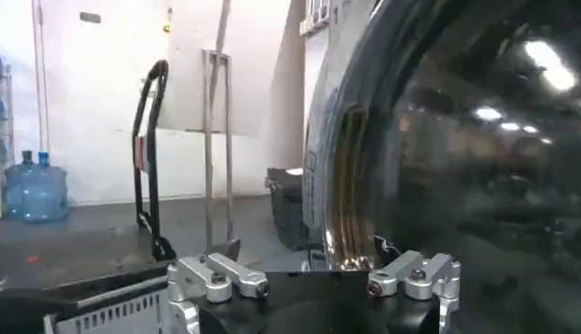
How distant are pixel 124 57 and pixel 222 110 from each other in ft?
7.186

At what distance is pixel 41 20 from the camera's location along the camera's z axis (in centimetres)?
272.4

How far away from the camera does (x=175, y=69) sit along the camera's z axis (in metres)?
1.305

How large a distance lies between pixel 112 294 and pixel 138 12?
3.149m

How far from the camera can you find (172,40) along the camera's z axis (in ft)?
4.138

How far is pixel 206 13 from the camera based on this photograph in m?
1.291

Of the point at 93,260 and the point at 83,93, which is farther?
the point at 83,93

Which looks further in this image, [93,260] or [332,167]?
[93,260]

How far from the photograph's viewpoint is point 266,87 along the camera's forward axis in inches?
62.81

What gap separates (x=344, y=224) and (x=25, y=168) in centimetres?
299.6

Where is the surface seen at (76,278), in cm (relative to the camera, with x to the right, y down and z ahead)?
(-64.6, 33.7, 91.7)

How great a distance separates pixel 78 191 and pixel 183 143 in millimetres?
1081

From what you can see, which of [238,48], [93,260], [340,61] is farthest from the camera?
[238,48]

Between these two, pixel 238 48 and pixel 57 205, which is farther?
pixel 57 205

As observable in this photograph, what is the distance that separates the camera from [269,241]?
1983 mm

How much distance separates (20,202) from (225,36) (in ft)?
7.289

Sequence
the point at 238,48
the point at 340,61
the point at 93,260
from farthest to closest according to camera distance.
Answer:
the point at 238,48, the point at 93,260, the point at 340,61

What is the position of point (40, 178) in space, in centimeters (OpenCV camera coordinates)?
(-196.7, 9.5, 240.8)

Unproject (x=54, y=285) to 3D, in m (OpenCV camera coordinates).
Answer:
(-0.675, 0.340, 0.869)

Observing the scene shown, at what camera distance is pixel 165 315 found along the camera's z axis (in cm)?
82.8

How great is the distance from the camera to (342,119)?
324 mm

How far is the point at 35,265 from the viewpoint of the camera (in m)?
1.003

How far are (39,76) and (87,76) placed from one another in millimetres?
364
